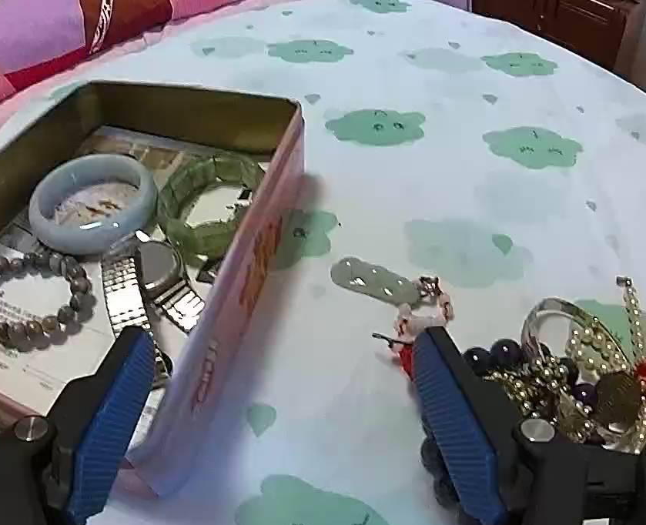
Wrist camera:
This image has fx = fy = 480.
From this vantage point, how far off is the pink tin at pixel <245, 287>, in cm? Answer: That's 18.3 cm.
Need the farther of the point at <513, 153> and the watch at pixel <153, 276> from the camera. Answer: The point at <513, 153> is further away.
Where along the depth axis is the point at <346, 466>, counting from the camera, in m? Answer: Roughly 0.158 m from the viewpoint.
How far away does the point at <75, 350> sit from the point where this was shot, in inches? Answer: Maybe 7.0 in.
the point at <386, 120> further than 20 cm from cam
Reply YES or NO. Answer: YES.
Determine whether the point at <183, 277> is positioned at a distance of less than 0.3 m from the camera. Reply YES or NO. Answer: YES.
